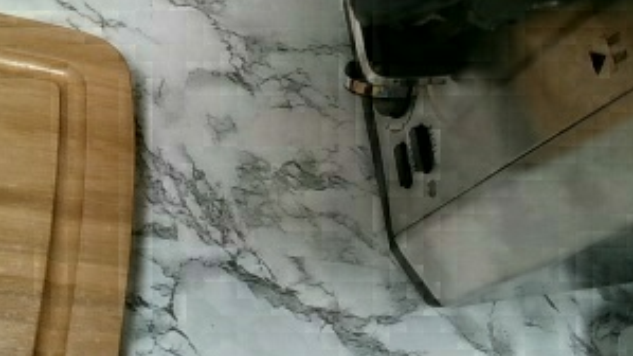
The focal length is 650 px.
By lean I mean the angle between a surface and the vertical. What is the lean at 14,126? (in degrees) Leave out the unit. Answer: 89
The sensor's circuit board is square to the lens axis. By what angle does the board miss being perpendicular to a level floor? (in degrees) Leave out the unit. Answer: 66
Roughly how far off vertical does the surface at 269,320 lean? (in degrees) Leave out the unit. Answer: 90
